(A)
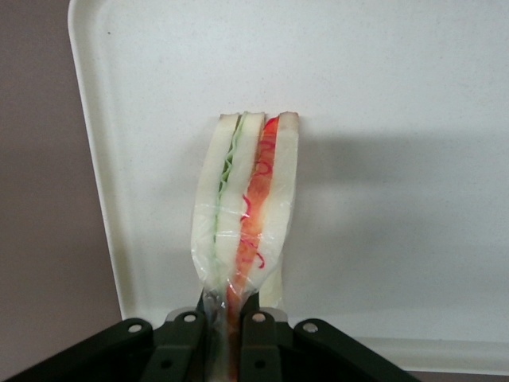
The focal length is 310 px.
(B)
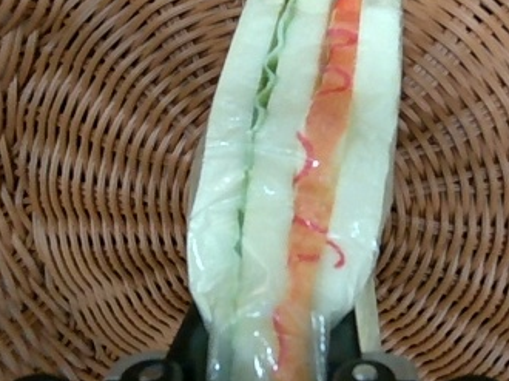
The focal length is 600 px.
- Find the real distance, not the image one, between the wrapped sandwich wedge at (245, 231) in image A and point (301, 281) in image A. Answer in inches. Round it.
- Approximately 4 inches.
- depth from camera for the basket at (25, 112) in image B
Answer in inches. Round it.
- The camera is 9 inches from the basket at (25, 112) in image B.
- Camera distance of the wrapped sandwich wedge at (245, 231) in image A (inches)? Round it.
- Maybe 5 inches.
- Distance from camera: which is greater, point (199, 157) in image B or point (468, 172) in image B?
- Point (468, 172) in image B.
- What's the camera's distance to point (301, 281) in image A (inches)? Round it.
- Looks like 9 inches.
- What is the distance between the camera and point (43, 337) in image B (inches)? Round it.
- Point (43, 337) in image B sits about 10 inches away.
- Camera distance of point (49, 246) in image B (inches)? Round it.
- Somewhere near 10 inches.
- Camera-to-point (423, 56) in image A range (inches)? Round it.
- Somewhere near 7 inches.
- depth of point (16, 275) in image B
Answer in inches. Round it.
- Estimated at 10 inches.
